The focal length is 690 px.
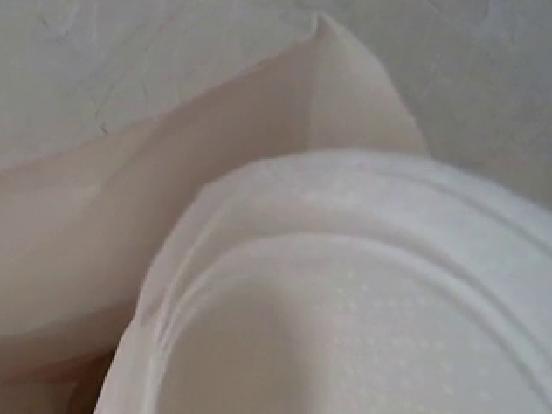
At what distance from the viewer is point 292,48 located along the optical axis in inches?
13.64

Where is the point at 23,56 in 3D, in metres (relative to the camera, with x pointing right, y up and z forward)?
(-0.131, 0.078, 0.353)

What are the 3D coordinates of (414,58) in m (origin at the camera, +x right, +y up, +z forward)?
(0.064, 0.069, 0.343)

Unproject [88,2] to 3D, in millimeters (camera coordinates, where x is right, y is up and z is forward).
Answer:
(-97, 105, 358)

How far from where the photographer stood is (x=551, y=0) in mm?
347

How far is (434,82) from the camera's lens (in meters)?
0.340

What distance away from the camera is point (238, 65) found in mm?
347

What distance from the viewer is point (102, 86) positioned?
347 mm

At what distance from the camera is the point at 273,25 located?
1.149 ft

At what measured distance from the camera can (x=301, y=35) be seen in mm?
349

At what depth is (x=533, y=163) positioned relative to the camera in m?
0.329

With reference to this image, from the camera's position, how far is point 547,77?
1.109 ft
